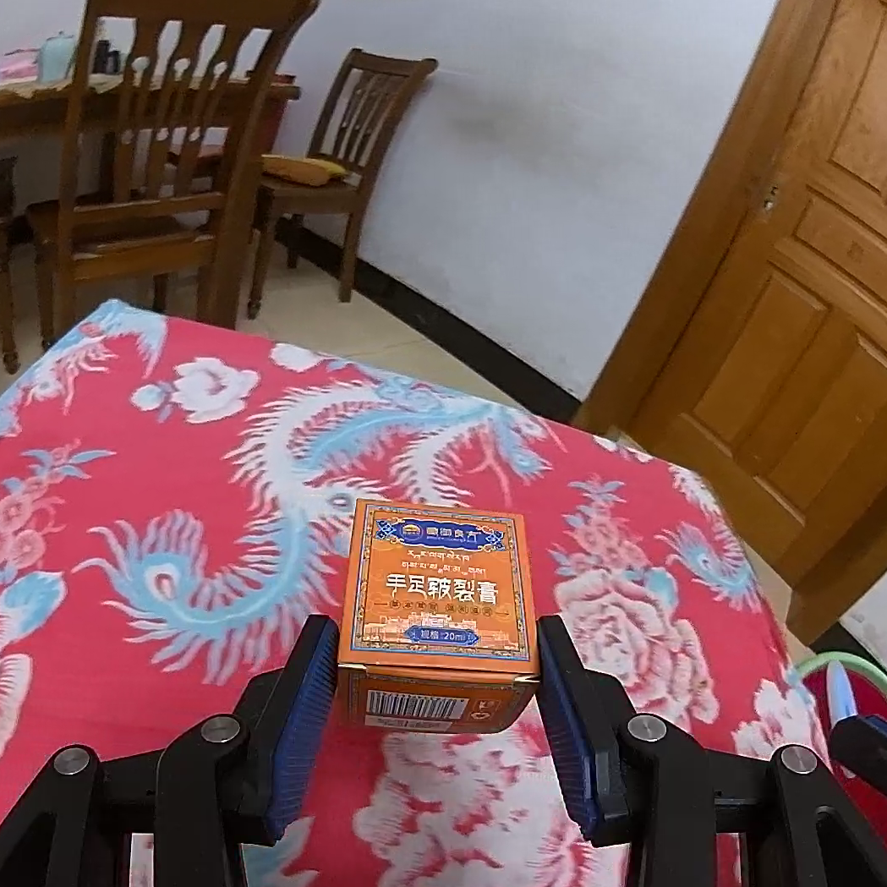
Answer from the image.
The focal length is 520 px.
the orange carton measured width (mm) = 43
